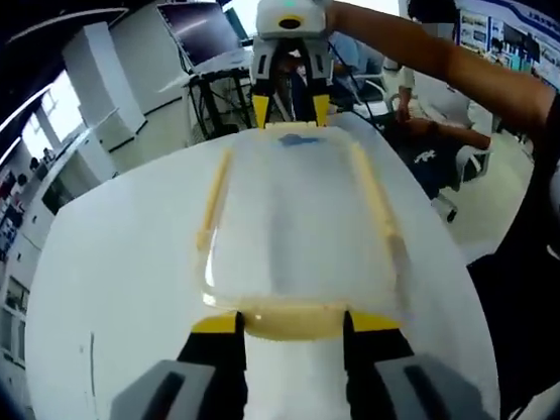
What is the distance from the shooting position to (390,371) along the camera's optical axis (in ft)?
0.152

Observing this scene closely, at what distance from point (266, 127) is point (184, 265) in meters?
0.213

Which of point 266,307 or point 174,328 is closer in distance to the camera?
point 266,307

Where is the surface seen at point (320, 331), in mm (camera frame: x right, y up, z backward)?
(22, -70, -106)

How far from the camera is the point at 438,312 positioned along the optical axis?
164 mm

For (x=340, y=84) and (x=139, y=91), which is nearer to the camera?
(x=340, y=84)

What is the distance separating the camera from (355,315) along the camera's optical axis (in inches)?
3.74

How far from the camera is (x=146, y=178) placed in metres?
0.446

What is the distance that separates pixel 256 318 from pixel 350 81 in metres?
1.478

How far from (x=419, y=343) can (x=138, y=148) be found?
11.137 feet

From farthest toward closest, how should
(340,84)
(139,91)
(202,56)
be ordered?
(139,91), (340,84), (202,56)

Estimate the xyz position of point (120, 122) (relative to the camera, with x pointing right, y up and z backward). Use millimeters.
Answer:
(-2746, 1488, -2649)

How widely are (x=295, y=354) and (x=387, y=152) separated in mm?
345

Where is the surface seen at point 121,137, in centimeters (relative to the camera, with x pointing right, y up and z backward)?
(-283.9, 128.3, -285.3)

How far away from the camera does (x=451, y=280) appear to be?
0.592 feet

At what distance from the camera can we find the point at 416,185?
280mm

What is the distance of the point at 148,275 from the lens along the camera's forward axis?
268 mm

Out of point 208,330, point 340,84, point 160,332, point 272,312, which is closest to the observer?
point 208,330

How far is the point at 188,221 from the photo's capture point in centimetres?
32.0

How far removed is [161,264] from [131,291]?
74 millimetres

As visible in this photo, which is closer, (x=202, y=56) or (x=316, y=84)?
(x=316, y=84)

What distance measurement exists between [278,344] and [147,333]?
18.1 cm

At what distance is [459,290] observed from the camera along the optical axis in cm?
16.9
